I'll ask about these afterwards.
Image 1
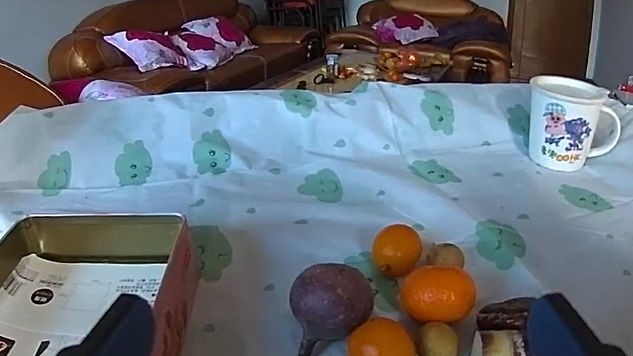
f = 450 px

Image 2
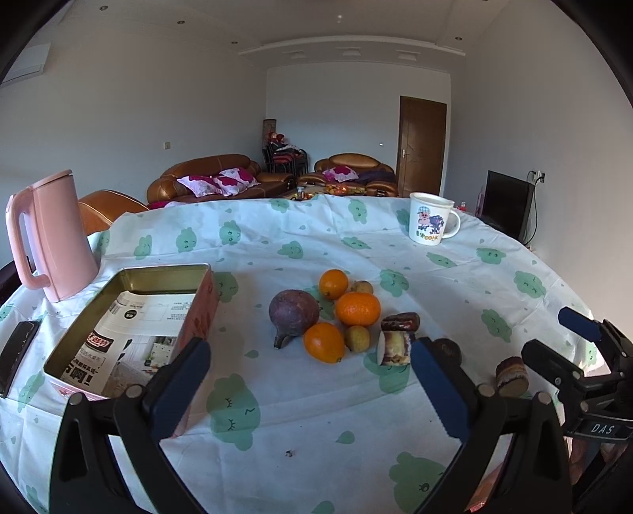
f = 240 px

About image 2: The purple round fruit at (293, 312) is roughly 4.7 cm across.
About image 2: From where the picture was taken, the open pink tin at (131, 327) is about 22.9 cm away.
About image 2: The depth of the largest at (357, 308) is 23.4 cm.
